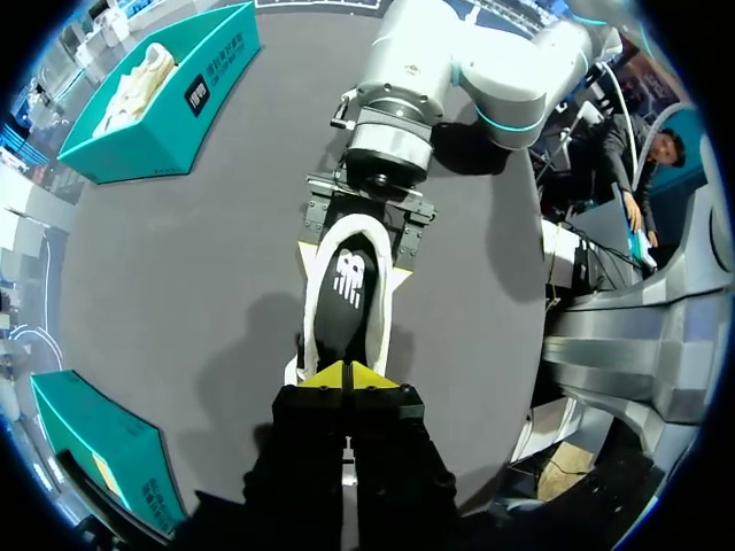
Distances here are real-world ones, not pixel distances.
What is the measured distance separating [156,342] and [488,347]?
48.2 centimetres

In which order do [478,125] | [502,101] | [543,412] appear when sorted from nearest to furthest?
[502,101] < [478,125] < [543,412]

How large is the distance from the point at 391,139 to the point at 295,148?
0.214m

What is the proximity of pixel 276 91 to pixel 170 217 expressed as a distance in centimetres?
27.6

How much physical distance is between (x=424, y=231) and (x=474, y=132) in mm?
246

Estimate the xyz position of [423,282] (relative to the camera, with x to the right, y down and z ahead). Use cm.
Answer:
(8.3, 1.1, 30.7)

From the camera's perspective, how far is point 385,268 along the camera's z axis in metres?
0.196

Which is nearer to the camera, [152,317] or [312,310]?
[312,310]

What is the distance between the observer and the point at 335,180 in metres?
0.226

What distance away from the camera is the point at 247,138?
301 mm

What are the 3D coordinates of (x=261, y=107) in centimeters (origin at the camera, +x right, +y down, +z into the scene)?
(-16.3, -27.9, 31.1)

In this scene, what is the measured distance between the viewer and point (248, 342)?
10.60 inches

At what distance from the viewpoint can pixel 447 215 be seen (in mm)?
325

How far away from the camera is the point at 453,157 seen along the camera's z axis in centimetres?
34.2

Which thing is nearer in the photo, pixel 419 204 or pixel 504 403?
pixel 419 204

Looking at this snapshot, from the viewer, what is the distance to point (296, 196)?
30.0cm

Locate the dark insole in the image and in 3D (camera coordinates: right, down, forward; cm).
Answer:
(345, 293), at (-1.5, 1.9, 25.4)

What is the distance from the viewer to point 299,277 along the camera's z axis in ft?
0.944
